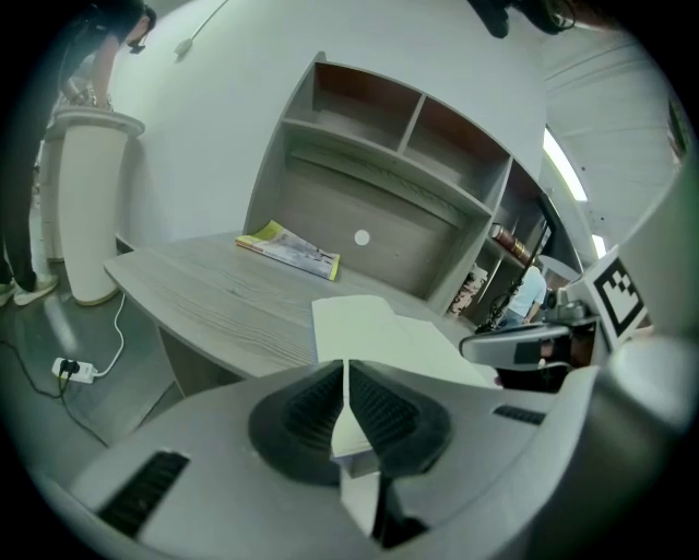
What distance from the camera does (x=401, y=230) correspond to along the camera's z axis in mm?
504

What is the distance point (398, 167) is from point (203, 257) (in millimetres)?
484

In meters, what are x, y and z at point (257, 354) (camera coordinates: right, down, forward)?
(-0.083, 0.071, 0.137)

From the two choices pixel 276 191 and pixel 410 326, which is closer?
pixel 410 326

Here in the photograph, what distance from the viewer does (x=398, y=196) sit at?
1.530 feet

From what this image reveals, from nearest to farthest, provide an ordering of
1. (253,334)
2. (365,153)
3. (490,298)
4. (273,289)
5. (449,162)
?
(253,334), (273,289), (365,153), (449,162), (490,298)

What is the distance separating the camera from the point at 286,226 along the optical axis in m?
0.508

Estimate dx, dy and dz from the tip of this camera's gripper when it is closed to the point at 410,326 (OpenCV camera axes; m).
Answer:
(0.122, 0.041, 0.202)

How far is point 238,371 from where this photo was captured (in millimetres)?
117

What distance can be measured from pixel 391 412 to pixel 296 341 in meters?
0.136

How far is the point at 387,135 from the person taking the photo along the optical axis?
399mm

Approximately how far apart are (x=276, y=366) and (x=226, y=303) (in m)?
0.107

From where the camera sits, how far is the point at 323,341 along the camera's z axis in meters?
0.188

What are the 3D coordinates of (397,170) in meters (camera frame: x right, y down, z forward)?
(0.140, -0.297, 0.389)

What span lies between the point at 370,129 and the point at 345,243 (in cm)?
37.0

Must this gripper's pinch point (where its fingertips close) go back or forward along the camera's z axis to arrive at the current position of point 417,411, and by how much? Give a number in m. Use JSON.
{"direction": "back", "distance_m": 0.063}

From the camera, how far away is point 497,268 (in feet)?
1.701

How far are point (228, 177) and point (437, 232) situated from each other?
71.0cm

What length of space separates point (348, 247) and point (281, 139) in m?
0.370

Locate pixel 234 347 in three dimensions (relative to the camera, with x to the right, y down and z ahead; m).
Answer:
(-0.105, 0.064, 0.133)

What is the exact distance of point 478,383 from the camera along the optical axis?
20.5 cm

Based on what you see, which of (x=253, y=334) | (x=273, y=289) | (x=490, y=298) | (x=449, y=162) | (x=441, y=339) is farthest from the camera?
(x=490, y=298)

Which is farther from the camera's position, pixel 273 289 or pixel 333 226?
pixel 333 226

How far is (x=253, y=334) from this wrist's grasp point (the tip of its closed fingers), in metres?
0.116

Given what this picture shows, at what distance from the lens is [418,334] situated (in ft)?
0.976

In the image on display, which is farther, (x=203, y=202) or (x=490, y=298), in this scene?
(x=490, y=298)

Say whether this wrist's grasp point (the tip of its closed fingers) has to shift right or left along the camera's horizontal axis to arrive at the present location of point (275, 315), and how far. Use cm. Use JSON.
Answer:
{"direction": "left", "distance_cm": 9.7}
